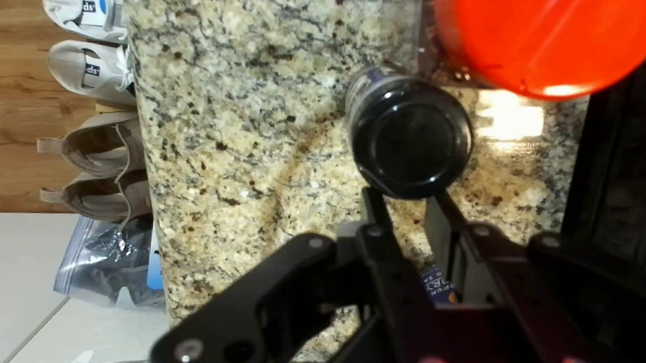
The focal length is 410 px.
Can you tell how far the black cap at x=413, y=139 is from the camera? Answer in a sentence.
From where the picture was taken, the black cap at x=413, y=139 is about 148 millimetres away.
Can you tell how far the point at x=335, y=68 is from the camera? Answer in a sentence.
From where the picture was taken, the point at x=335, y=68 is about 244 millimetres away.
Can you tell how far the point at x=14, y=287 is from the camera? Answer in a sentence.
From where the picture was taken, the point at x=14, y=287 is about 863 millimetres away.
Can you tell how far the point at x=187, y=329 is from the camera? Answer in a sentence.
From where the picture was taken, the point at x=187, y=329 is about 88 millimetres away.
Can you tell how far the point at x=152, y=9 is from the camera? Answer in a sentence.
From where the picture was taken, the point at x=152, y=9 is about 235 millimetres away.
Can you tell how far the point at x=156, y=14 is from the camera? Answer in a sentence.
From where the picture was taken, the point at x=156, y=14 is about 236 millimetres away.
